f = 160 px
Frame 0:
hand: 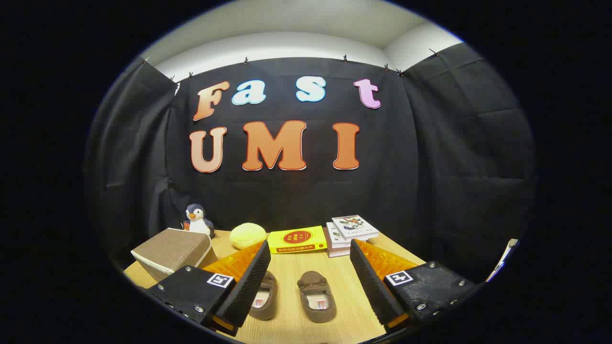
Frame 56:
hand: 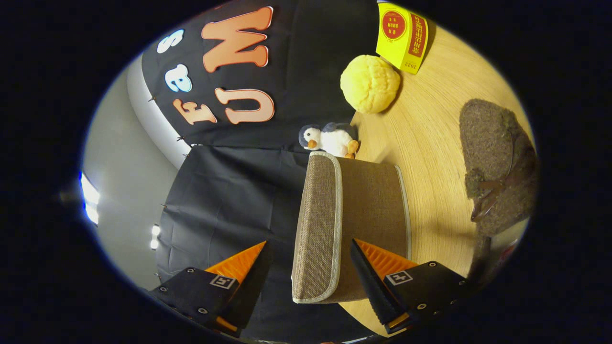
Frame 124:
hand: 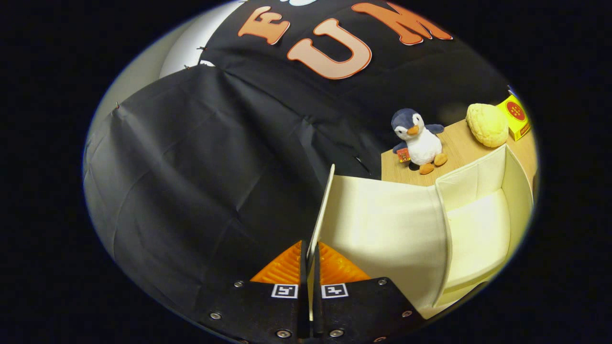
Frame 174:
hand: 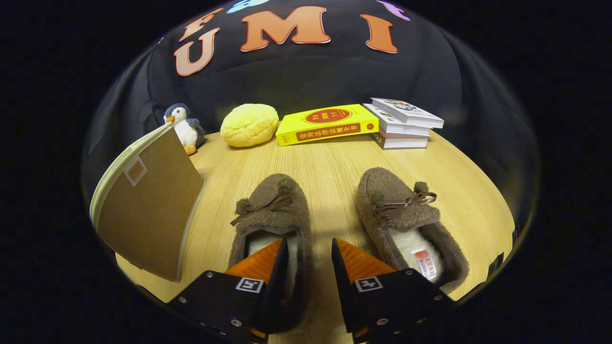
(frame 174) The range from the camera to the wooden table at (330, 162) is thirty-three centimetres.
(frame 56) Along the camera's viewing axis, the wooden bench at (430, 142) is eighteen centimetres out.
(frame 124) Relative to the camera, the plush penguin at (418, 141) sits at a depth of thirty-six centimetres.
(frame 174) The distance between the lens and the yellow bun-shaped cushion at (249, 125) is thirty-five centimetres.
